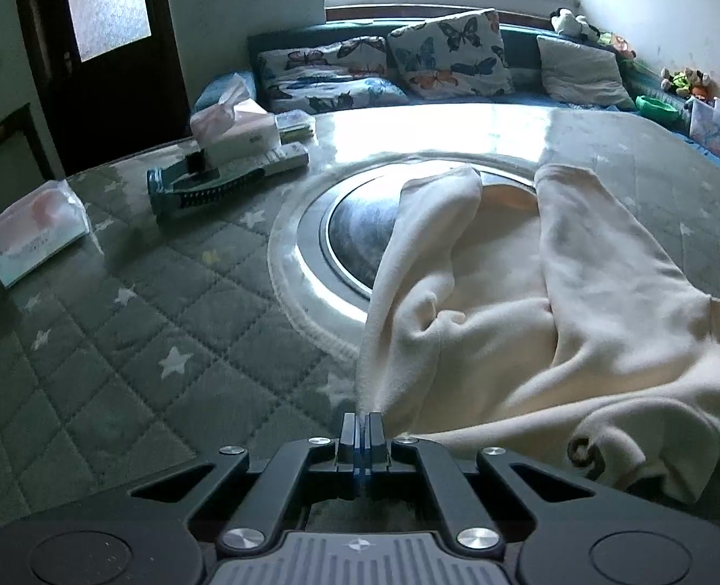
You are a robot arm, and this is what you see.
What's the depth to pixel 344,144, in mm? Pixel 344,144 sits about 473mm away.
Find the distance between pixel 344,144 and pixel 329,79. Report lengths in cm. approx 142.8cm
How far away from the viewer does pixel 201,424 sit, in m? Roughly 0.199m from the viewpoint.
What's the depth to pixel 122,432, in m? I'd say 0.194m.
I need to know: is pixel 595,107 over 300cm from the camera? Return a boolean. false
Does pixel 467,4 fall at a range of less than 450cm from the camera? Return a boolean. true
